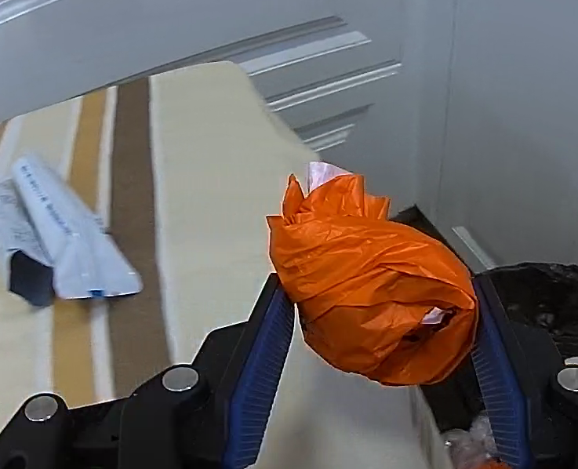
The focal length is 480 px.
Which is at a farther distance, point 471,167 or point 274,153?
point 471,167

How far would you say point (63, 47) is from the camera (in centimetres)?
45.1

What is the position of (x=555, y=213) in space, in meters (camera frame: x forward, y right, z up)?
(0.505, 0.309, 0.018)

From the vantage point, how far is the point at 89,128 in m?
0.332

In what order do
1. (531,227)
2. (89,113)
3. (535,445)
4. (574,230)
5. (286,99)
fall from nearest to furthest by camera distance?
(535,445), (89,113), (574,230), (531,227), (286,99)

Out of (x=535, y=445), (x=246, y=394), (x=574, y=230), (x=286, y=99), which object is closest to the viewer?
(x=535, y=445)

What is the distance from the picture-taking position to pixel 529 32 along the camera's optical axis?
0.424 m

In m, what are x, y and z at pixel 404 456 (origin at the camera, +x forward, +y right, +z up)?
(0.159, 0.038, -0.082)

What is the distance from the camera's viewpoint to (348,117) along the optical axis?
2.210 feet

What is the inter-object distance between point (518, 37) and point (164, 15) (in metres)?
0.386

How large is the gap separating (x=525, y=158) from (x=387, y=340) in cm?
50.8

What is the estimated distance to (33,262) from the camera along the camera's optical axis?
209 millimetres

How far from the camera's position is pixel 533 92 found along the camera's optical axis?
0.460 meters

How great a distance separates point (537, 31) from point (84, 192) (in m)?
0.438

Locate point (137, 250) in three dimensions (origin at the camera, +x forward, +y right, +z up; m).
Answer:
(0.242, -0.078, -0.010)

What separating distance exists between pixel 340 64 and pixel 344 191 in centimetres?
53.8

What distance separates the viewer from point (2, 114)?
0.470 metres

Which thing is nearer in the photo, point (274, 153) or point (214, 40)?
point (274, 153)

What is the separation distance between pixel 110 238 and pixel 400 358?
19.0 centimetres

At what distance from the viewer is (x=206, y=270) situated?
227 mm

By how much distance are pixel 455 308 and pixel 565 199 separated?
473mm

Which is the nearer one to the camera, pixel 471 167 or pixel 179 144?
pixel 179 144

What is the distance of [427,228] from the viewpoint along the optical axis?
2.898 ft
